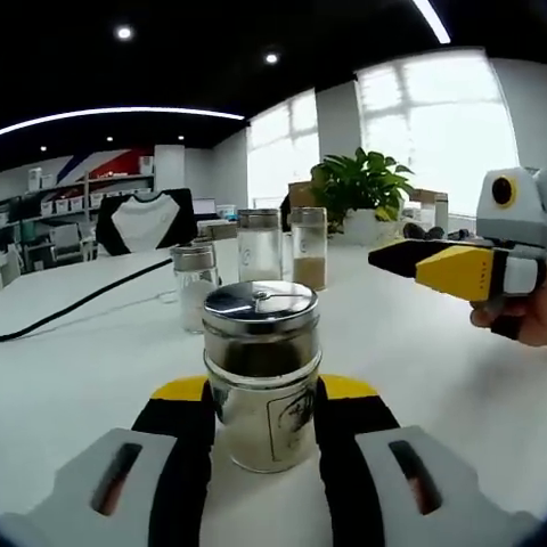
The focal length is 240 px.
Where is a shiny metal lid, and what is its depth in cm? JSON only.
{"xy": [252, 219], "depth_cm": 25.9}
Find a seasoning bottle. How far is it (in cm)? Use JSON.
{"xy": [308, 221], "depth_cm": 32.8}
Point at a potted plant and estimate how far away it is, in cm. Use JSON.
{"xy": [358, 188], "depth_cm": 76.4}
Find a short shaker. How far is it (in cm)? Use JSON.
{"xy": [262, 358], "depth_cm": 7.1}
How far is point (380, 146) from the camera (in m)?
2.115
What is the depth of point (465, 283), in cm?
8.1
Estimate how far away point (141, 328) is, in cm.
24.2
